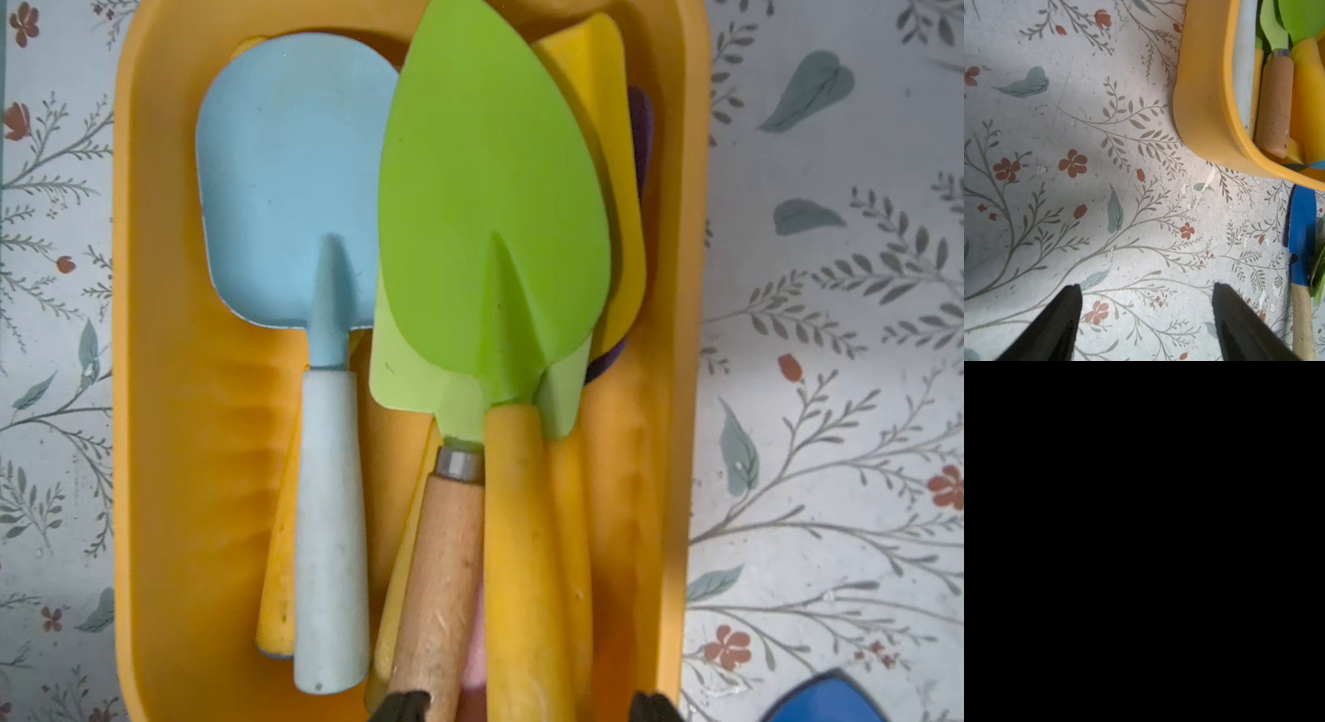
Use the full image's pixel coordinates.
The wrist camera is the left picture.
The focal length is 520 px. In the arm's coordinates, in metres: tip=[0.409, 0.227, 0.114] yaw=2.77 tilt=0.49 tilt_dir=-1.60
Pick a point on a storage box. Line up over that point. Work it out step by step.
Storage box: at (167, 374)
Going straight down, the gripper lands at: (562, 624)
Error right in the image ~ -0.132 m
Error up in the image ~ 0.066 m
Image right, in the arm's axes = (cos(yaw), sin(yaw)) = (cos(2.77), sin(2.77)) = (-0.932, 0.363)
Image up, in the arm's axes = (-sin(yaw), cos(yaw)) = (-0.363, -0.932)
Move = error right * image right + error up * image up = -0.132 * (-0.932, 0.363) + 0.066 * (-0.363, -0.932) = (0.099, -0.109) m
Target = tip + move = (0.409, 0.227) + (0.099, -0.109) = (0.508, 0.118) m
Distance to move = sqrt(0.099**2 + (-0.109)**2) = 0.147 m
Already lined up (within 0.02 m)? 0.147 >= 0.02, so no
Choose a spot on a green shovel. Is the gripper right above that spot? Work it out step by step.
Green shovel: at (493, 213)
Going straight down, the gripper lands at: (562, 624)
Error right in the image ~ -0.024 m
Error up in the image ~ 0.111 m
Image right, in the arm's axes = (cos(yaw), sin(yaw)) = (cos(2.77), sin(2.77)) = (-0.932, 0.363)
Image up, in the arm's axes = (-sin(yaw), cos(yaw)) = (-0.363, -0.932)
Move = error right * image right + error up * image up = -0.024 * (-0.932, 0.363) + 0.111 * (-0.363, -0.932) = (-0.018, -0.112) m
Target = tip + move = (0.409, 0.227) + (-0.018, -0.112) = (0.391, 0.115) m
Distance to move = sqrt((-0.018)**2 + (-0.112)**2) = 0.113 m
Lined up (within 0.02 m)? 0.113 >= 0.02, so no
